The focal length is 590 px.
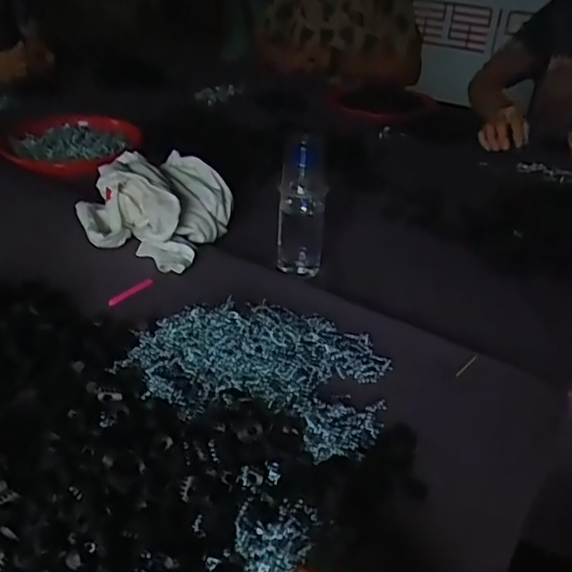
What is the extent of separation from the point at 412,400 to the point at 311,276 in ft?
0.879

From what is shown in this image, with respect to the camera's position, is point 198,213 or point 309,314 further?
point 198,213

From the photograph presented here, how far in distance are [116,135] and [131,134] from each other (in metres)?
0.029

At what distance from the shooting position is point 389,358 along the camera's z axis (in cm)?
62.9

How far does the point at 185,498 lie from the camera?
45.1 centimetres

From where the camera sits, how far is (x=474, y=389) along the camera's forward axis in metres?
0.619

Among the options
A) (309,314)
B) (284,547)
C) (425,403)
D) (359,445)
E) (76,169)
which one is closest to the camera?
(284,547)

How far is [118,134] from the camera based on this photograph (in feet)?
3.855

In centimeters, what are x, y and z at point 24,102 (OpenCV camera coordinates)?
(-60.7, -42.6, 136.4)

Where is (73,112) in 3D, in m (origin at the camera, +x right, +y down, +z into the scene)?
(-0.452, -0.368, 1.252)

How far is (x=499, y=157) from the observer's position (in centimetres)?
114.5

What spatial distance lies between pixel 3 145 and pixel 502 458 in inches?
39.18

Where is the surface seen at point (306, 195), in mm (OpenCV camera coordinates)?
(25, -112, 734)

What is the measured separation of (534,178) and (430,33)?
1548mm

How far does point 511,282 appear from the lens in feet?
2.720

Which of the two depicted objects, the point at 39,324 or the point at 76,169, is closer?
the point at 39,324

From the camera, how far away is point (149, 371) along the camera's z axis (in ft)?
1.868

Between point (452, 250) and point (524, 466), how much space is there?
37.5cm

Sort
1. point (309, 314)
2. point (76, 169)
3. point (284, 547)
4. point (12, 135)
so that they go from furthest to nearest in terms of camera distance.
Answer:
point (12, 135), point (76, 169), point (309, 314), point (284, 547)

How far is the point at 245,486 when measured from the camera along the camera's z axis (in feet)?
1.536

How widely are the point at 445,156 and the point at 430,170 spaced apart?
61mm

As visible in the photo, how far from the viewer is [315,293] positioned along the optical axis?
736 mm

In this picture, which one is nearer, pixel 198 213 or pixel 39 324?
pixel 39 324
